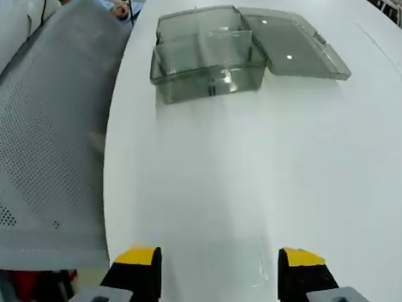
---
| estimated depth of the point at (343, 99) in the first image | 0.176 meters |
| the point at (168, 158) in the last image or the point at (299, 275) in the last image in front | the point at (299, 275) in the last image |
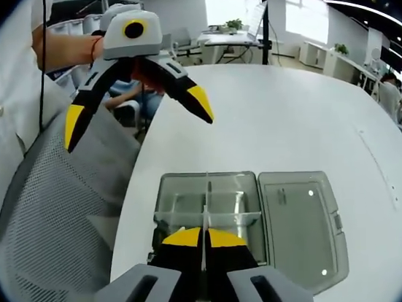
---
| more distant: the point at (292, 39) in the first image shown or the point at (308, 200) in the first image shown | the point at (292, 39) in the first image shown |
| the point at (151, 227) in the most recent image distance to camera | 0.187 meters |
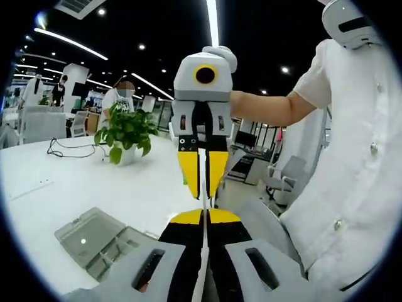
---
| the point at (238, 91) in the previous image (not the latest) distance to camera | 0.421 meters |
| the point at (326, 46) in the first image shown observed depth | 0.181 meters |
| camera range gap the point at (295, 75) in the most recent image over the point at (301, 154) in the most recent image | 0.655 meters |
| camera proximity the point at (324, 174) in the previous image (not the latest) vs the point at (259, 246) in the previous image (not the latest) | the point at (259, 246) in the previous image (not the latest) |
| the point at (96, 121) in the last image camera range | 3.342 meters |
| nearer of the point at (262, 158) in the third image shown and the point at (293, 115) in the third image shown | the point at (293, 115) in the third image shown |
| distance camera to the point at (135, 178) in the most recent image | 0.525 meters |
